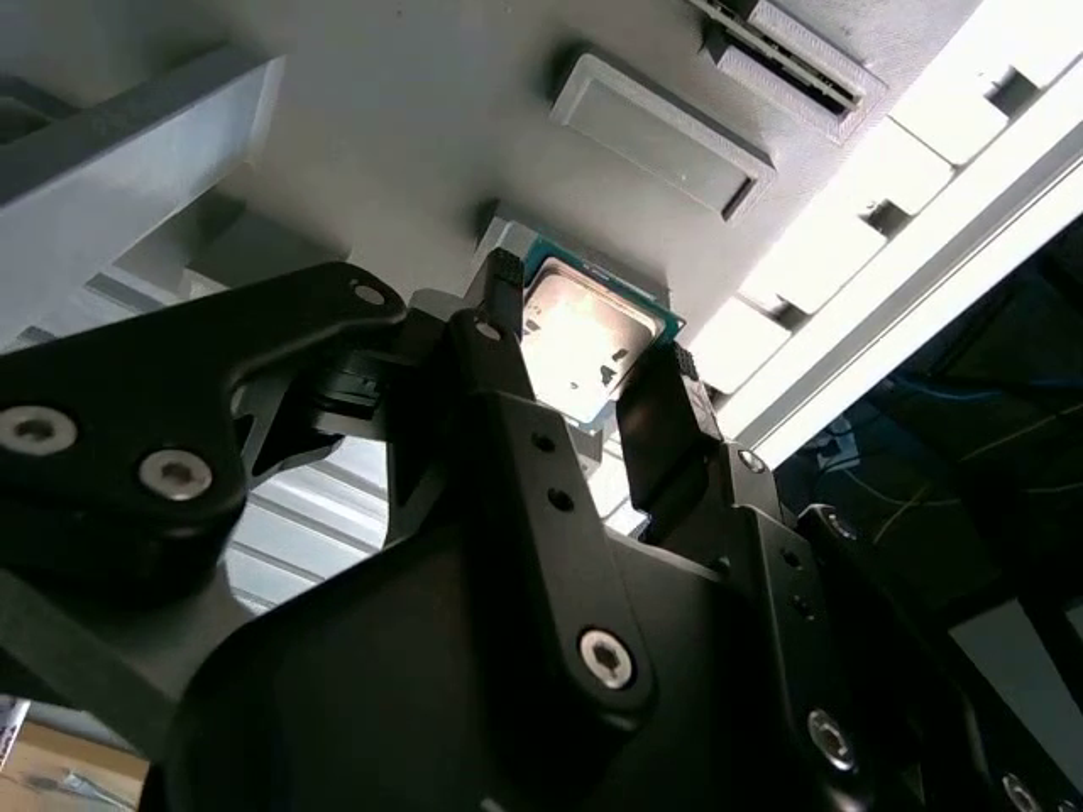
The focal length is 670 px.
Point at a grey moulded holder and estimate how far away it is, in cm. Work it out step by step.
Location: (670, 139)
Edge pixels: (565, 79), (762, 194)
Span in the image = √((762 - 565)² + (194 - 79)²) = 228 px
Actual span ≈ 5.8 cm
Distance = focal length · actual span / span in the image = 670 · 5.8 / 228 = 17.0 cm
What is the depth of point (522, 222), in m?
0.188
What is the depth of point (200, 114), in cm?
14.8
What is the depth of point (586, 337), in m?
0.151
